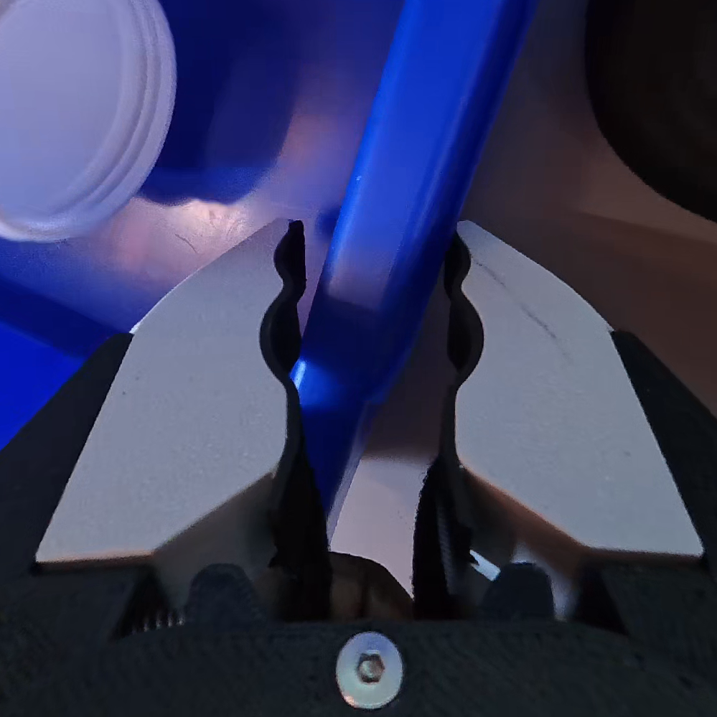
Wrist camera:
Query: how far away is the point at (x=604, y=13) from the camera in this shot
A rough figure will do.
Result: 11 centimetres
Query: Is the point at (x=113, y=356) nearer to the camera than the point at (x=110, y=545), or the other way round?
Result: The point at (x=110, y=545)
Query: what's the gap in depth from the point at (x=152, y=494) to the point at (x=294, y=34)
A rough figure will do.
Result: 6 centimetres
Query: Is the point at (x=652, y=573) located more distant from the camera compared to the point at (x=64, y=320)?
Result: No
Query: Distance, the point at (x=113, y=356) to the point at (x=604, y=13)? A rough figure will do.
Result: 11 centimetres
